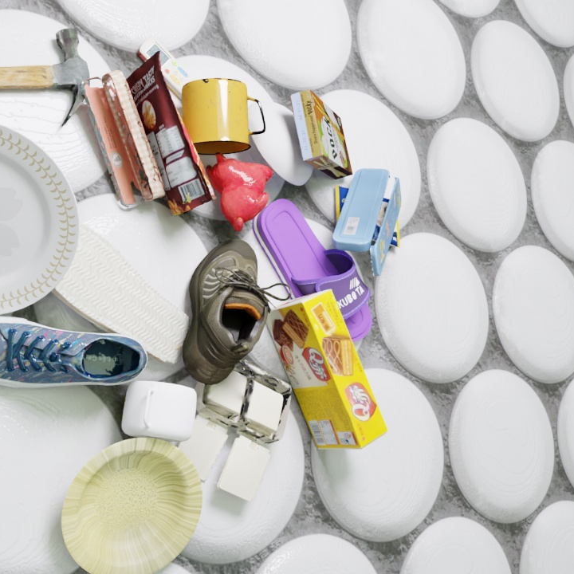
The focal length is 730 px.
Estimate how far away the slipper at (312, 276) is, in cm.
114.2
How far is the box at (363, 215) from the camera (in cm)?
118.5
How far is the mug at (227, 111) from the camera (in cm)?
107.0
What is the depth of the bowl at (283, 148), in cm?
114.1
